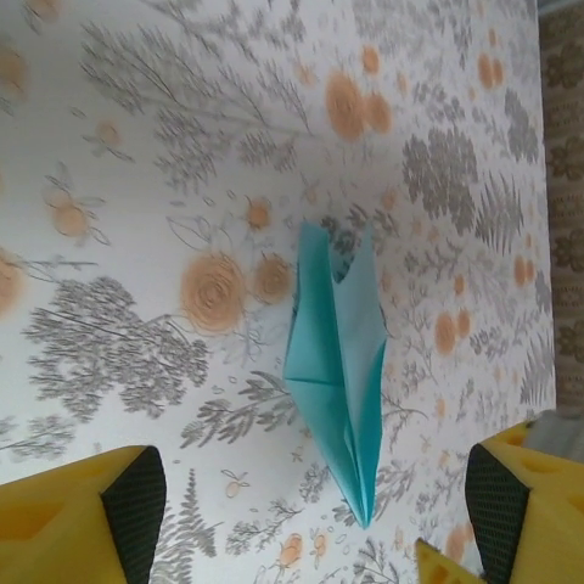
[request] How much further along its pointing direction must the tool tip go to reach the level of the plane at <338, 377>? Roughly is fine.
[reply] 18 cm.
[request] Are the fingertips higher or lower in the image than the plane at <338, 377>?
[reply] Lower.
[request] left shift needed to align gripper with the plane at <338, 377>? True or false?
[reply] False.
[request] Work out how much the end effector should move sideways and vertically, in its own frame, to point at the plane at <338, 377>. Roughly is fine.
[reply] Right 2 cm, then down 11 cm.
